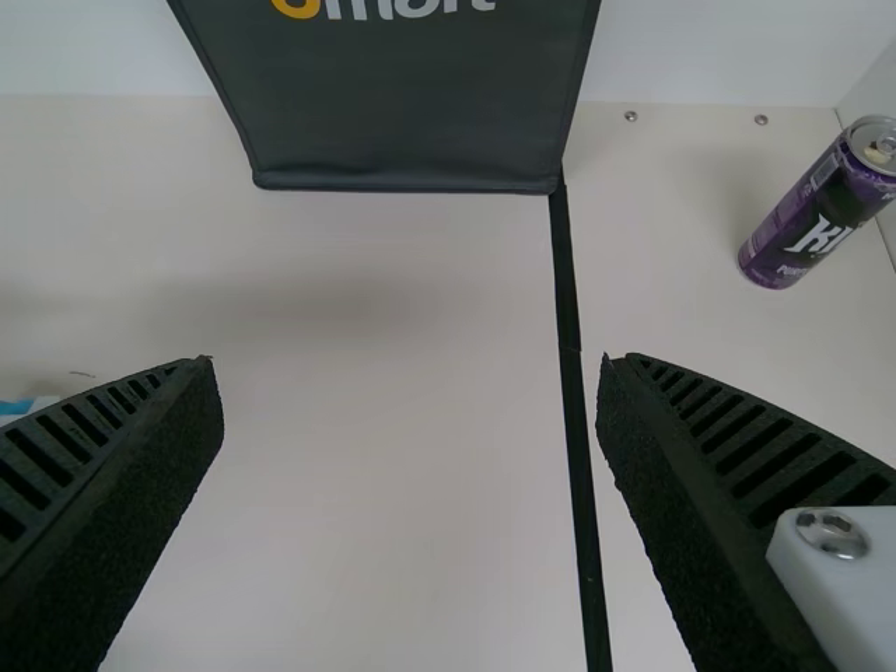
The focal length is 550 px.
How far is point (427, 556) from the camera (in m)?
0.40
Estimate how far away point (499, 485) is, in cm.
42.2
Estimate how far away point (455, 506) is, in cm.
41.6
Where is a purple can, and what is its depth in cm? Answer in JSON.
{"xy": [847, 185], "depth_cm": 37.8}
